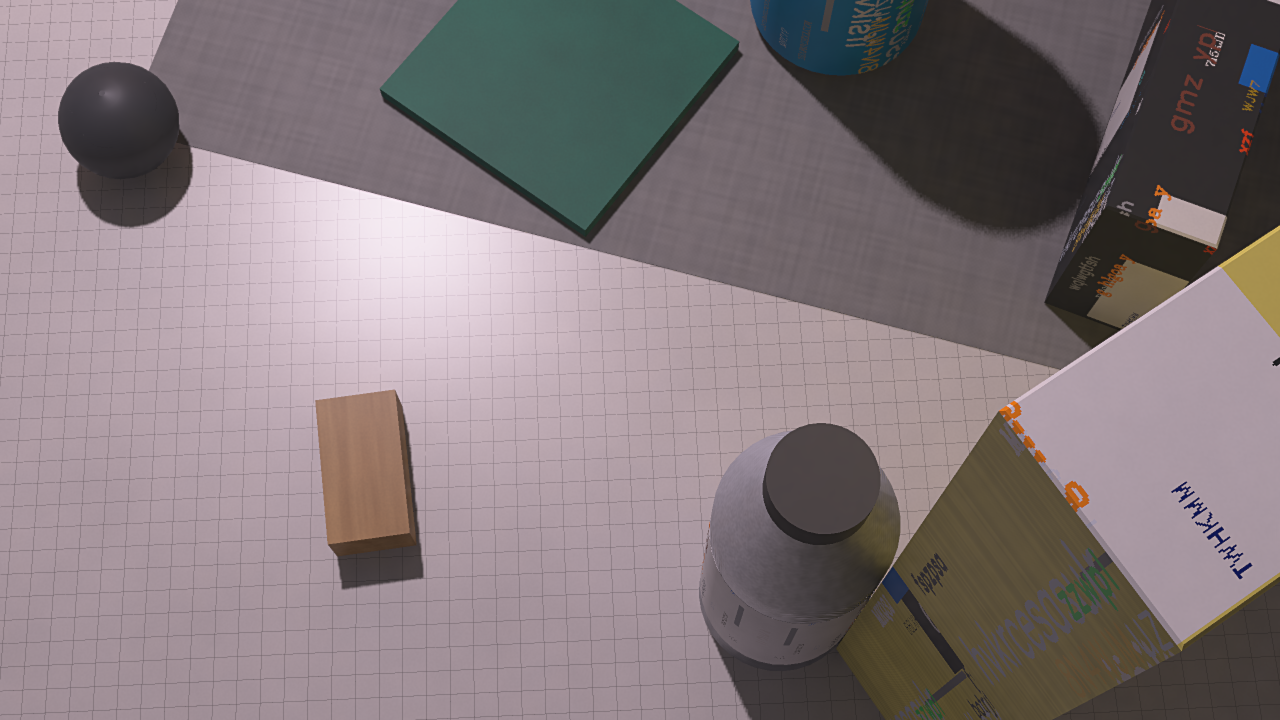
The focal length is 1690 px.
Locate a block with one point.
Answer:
(365, 473)

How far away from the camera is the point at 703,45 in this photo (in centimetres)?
64.9

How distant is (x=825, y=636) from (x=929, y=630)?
72 mm

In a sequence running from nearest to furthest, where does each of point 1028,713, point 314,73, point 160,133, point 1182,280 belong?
point 1028,713, point 1182,280, point 160,133, point 314,73

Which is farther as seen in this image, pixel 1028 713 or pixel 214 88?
pixel 214 88

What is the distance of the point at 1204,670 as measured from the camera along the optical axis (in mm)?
579

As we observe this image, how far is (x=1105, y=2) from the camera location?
663 millimetres

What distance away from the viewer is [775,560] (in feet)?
1.521

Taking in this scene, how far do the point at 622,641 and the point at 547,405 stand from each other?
89 millimetres

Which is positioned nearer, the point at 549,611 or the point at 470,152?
the point at 549,611

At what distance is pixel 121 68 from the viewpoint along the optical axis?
61.0 cm

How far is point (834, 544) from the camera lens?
0.455 m

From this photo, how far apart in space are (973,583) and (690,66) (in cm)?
30.7

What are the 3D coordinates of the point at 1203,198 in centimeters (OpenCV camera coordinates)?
(18.0, -5.2, 54.1)

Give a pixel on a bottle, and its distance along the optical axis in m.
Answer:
(796, 545), 0.456 m

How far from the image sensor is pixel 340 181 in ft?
2.092

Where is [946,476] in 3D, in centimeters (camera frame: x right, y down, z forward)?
(10.9, 4.1, 60.1)

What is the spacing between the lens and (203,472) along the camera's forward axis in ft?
1.972

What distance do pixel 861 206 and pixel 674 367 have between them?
95 millimetres
